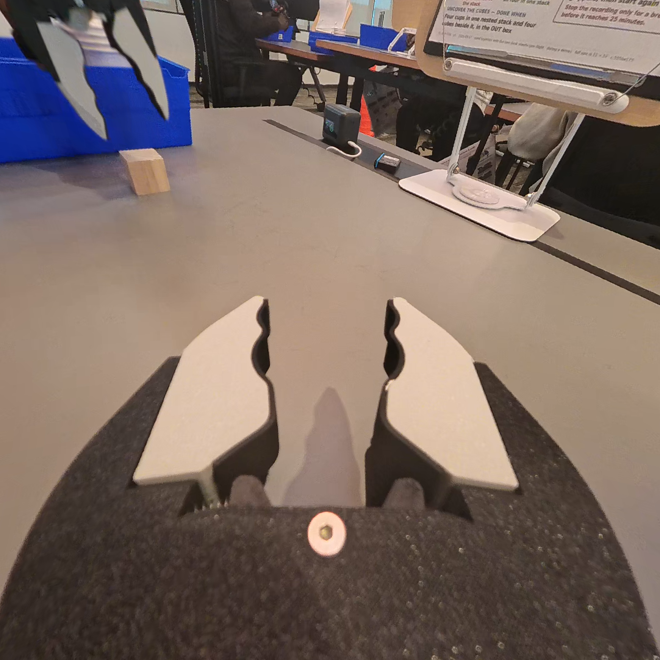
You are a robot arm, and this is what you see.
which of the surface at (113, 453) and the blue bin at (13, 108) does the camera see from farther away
blue bin at (13, 108)
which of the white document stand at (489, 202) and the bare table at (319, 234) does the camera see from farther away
white document stand
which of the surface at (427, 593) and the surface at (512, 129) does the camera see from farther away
surface at (512, 129)
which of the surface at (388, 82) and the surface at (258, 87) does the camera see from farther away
surface at (258, 87)
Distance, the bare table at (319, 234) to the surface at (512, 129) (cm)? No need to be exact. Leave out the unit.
115
